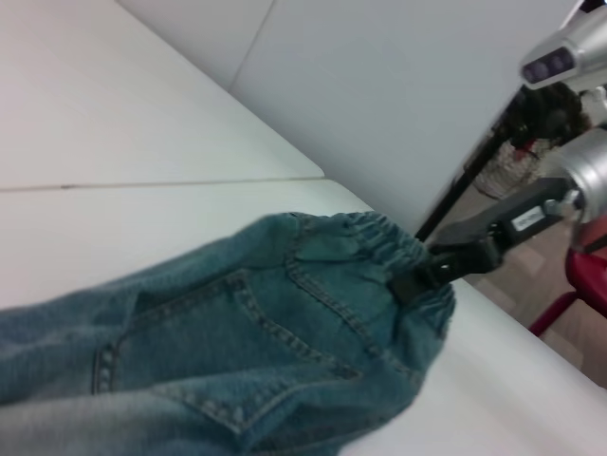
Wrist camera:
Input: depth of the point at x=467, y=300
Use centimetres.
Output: 68.9 centimetres
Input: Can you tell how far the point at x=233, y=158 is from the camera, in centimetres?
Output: 67.2 centimetres
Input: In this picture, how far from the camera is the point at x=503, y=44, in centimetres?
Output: 76.2 centimetres
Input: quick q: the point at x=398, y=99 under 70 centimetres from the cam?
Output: No
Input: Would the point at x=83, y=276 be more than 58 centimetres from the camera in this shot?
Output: No
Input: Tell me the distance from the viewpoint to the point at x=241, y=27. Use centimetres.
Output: 91.0 centimetres
